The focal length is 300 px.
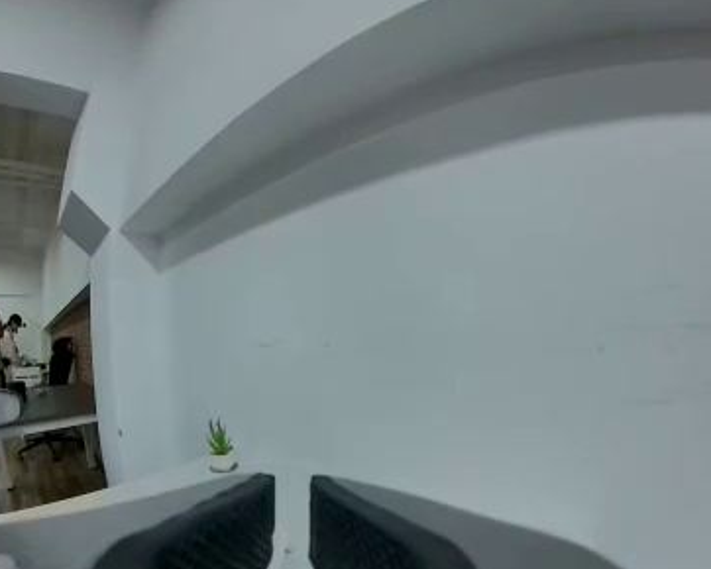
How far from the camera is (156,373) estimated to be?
89.5 centimetres

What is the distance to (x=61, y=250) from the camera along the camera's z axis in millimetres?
2106

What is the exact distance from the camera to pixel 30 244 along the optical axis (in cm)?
335.1

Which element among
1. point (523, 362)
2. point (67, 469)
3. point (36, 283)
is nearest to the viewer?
point (523, 362)

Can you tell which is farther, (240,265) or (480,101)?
(240,265)

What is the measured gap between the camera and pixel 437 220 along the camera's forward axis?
0.488m

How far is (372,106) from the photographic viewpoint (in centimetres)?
56.5

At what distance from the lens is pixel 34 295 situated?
11.015 feet

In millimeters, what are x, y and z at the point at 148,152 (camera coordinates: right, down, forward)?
(-625, -447, 766)

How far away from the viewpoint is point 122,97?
93.4cm

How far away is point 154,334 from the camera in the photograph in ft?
3.026

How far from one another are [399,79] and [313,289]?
16.80 inches

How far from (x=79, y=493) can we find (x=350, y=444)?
7.401ft

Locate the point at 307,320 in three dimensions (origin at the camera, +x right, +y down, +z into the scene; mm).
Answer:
(-98, 74, 598)

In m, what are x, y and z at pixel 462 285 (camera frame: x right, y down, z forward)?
(0.164, -0.001, 0.457)

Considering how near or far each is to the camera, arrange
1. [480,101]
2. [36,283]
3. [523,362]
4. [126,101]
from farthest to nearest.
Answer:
[36,283] > [126,101] > [480,101] > [523,362]

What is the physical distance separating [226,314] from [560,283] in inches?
28.52

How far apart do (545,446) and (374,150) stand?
0.565m

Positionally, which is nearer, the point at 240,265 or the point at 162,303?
the point at 240,265

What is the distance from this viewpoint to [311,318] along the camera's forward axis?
59.3 cm

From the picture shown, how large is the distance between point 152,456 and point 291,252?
0.934 metres

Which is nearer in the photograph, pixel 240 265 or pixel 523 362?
pixel 523 362

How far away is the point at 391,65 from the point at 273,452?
0.825 metres
